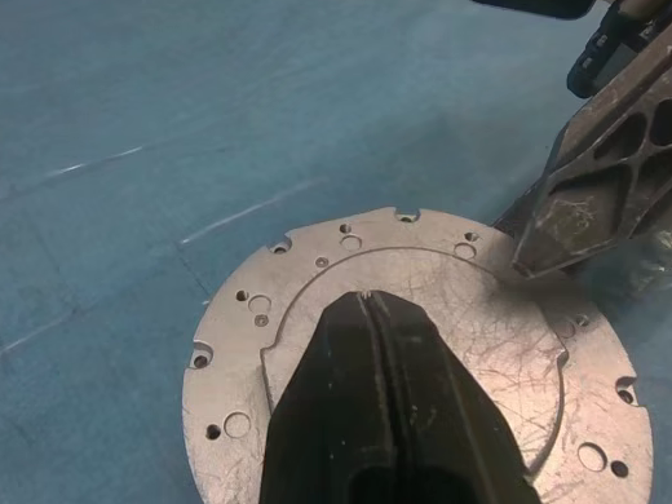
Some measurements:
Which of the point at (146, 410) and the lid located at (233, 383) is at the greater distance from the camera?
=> The point at (146, 410).
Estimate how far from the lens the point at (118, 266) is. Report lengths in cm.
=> 16.7 centimetres.
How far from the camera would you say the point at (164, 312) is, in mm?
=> 156 millimetres.
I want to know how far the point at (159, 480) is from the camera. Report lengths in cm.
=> 12.4 centimetres.
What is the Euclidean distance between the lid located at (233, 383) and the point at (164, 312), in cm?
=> 5.8 centimetres.
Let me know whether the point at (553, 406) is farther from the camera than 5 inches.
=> No.
